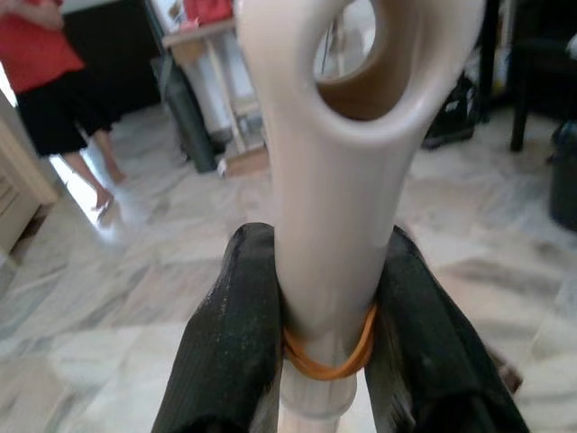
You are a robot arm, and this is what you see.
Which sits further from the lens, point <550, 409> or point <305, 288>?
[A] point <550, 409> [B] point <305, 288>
A
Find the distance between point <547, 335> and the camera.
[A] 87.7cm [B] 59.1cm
A
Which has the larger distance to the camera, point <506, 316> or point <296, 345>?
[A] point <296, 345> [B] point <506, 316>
B
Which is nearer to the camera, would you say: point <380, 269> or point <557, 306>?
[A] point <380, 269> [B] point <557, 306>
A
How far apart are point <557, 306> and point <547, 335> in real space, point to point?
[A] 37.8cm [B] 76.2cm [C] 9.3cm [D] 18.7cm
C
